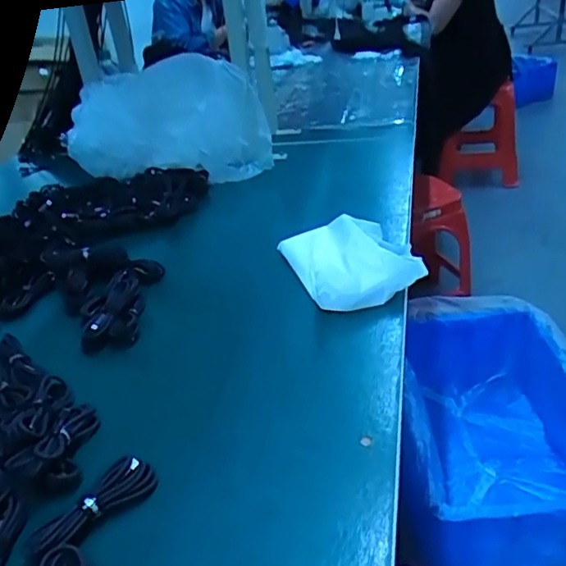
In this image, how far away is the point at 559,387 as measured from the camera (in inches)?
54.38

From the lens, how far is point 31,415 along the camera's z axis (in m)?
0.528

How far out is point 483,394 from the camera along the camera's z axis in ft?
5.226

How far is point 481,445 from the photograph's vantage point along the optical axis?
1.450 meters

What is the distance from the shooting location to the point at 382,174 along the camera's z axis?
40.16 inches

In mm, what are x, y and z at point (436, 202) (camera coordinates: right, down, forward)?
(452, -237, 1651)

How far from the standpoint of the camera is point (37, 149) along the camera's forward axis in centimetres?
134.7

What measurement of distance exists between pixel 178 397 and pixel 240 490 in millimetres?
158

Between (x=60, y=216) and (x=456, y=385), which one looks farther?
(x=456, y=385)

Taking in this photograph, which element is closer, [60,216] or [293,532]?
[293,532]

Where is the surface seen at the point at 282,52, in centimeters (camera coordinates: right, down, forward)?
(-0.1, -77.9, 190.2)

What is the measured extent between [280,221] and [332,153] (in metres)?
0.203

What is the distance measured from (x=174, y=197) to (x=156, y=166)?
131mm

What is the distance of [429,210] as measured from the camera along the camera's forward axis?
163.8 cm

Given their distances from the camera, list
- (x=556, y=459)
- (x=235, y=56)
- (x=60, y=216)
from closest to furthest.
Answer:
(x=60, y=216) → (x=235, y=56) → (x=556, y=459)

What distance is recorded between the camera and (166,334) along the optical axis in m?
0.713

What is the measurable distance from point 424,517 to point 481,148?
1.925 metres

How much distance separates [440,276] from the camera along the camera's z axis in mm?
2005

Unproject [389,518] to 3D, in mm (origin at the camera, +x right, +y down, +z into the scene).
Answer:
(81, 178, 426)

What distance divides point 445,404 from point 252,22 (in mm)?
1112

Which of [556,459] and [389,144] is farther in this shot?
[556,459]

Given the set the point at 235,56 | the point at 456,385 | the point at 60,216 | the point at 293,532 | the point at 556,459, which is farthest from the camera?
the point at 456,385

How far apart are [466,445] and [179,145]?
3.392 ft
